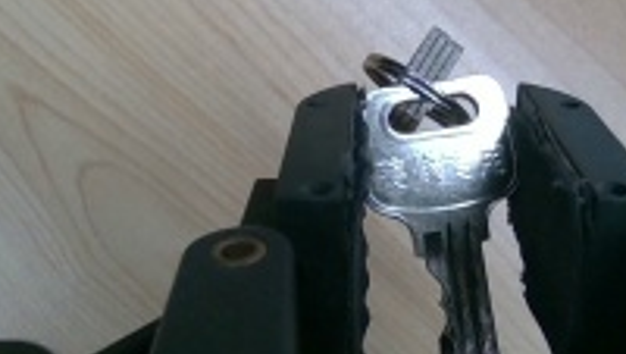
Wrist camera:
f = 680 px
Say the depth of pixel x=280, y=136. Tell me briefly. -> About 0.207 metres.
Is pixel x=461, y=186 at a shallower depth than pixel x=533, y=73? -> Yes
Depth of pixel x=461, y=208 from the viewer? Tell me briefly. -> I'd say 0.099 metres.
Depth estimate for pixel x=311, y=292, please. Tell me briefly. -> 0.080 metres.
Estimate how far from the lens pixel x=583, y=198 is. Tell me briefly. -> Looks like 0.075 metres.
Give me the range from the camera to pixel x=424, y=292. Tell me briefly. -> Depth: 0.205 metres.
